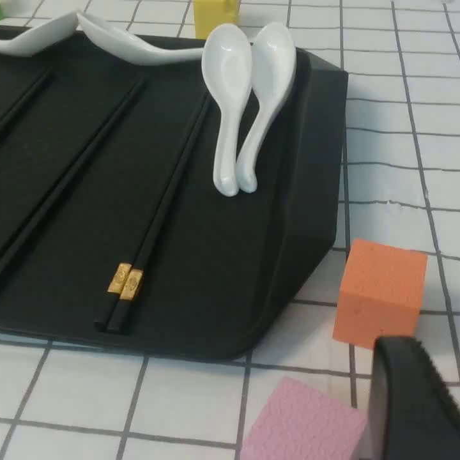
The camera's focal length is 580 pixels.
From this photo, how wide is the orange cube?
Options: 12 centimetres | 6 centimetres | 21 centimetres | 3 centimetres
3 centimetres
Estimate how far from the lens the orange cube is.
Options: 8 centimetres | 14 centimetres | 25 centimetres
25 centimetres
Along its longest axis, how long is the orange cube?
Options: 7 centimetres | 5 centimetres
5 centimetres
